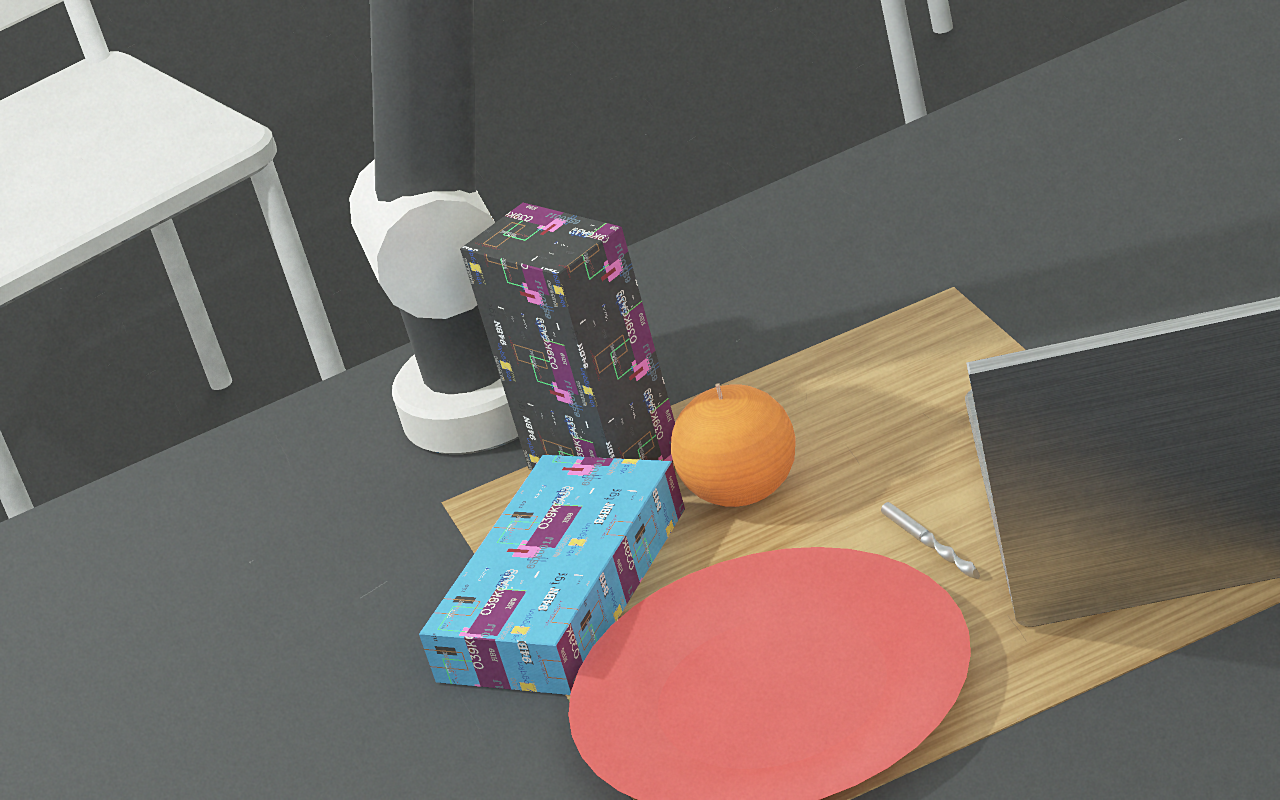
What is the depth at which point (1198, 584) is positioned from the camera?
1.48 m

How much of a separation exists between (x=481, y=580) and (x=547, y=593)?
48mm

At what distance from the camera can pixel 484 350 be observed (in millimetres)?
1765

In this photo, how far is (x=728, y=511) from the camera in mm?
1655

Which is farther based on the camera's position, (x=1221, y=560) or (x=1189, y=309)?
(x=1189, y=309)

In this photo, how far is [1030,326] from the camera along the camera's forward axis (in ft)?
5.74

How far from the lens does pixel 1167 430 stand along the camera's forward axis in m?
1.38

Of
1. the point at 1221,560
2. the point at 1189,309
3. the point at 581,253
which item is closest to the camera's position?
the point at 1221,560

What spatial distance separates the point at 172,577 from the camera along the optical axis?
1.74m

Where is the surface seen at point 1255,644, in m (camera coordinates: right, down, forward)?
(0.327, 0.130, 1.442)

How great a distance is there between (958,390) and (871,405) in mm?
55

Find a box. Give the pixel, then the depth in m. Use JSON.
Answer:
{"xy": [553, 573], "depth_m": 1.577}

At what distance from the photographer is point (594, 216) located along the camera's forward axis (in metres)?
3.52

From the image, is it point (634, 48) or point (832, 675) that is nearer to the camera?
point (832, 675)

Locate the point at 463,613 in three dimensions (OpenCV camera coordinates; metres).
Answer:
(-0.102, 0.123, 1.565)

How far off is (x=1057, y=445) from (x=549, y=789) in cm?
33.7

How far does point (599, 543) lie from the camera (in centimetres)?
159.2

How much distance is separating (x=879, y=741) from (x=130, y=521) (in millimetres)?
608
